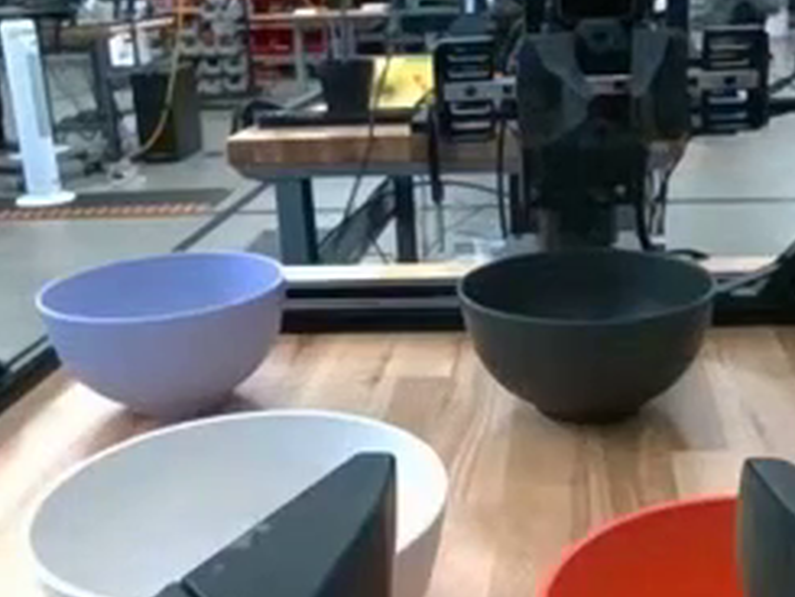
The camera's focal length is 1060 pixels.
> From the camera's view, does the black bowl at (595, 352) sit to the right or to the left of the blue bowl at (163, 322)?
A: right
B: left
A
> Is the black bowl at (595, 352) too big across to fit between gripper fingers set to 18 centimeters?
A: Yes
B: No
B
